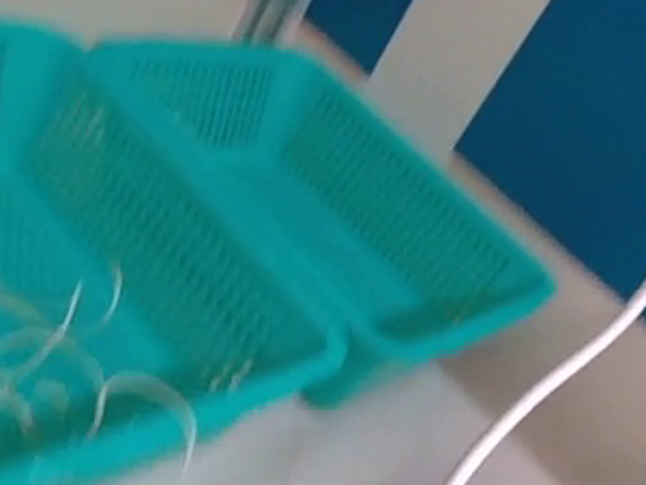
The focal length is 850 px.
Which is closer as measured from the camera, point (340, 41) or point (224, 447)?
point (224, 447)

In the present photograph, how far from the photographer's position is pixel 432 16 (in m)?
0.76

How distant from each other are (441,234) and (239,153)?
0.704 feet

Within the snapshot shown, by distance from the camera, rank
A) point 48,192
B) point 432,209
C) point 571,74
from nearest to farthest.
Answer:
point 48,192, point 571,74, point 432,209

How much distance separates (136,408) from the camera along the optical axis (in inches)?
20.74

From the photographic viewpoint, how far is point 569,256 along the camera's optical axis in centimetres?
70.7

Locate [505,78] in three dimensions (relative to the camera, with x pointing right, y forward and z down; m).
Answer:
(0.157, 0.720, -0.140)

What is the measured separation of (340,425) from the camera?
603mm

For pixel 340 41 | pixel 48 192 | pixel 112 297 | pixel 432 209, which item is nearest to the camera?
pixel 112 297

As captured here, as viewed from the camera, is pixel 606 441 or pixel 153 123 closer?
pixel 153 123

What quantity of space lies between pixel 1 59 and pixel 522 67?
404 mm

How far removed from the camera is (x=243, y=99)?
2.625ft

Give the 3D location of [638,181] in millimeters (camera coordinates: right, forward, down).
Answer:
(254, 662, -49)

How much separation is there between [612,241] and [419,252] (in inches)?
6.86

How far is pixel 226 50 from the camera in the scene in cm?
75.2

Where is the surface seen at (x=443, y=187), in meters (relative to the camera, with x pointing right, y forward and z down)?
(0.108, 0.754, -0.049)

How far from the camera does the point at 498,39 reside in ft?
2.36

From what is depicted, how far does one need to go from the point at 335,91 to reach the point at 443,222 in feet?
0.55

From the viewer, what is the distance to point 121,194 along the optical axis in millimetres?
600

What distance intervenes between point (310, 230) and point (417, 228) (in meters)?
0.10

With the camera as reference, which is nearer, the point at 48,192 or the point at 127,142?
the point at 127,142

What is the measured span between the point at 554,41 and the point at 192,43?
0.983 feet

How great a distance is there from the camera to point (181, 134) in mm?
603
